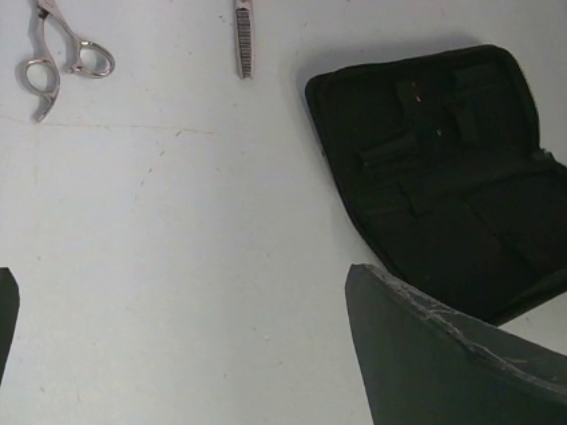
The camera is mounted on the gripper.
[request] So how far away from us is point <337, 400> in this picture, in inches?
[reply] 14.6 in
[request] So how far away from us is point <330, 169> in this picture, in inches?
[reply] 16.4 in
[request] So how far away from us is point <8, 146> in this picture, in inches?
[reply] 12.6 in
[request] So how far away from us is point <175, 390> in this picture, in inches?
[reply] 12.7 in
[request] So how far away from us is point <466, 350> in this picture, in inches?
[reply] 3.7 in
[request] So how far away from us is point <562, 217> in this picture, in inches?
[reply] 19.2 in
